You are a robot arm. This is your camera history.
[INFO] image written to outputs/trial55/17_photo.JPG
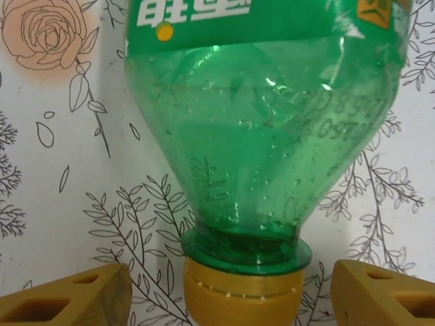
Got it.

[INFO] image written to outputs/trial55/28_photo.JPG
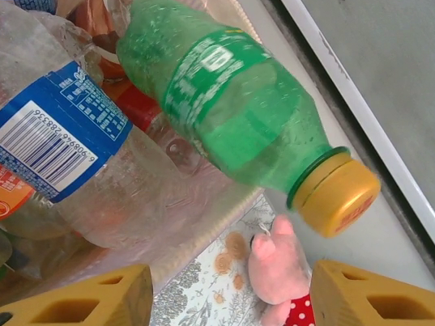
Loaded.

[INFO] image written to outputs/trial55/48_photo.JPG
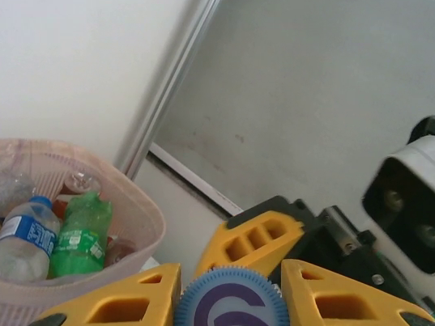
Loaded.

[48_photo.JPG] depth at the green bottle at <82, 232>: 15 inches
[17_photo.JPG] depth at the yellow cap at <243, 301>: 3 inches
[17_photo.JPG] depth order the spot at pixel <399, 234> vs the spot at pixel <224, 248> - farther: the spot at pixel <399, 234>
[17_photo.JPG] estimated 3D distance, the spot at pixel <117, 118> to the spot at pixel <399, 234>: 4 inches
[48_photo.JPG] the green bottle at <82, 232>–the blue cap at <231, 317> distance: 14 inches
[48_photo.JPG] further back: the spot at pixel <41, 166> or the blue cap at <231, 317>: the spot at pixel <41, 166>
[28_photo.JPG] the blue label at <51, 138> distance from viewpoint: 5 inches
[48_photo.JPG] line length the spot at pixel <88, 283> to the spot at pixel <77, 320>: 11 inches
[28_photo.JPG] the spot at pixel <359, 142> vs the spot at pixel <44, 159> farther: the spot at pixel <359, 142>
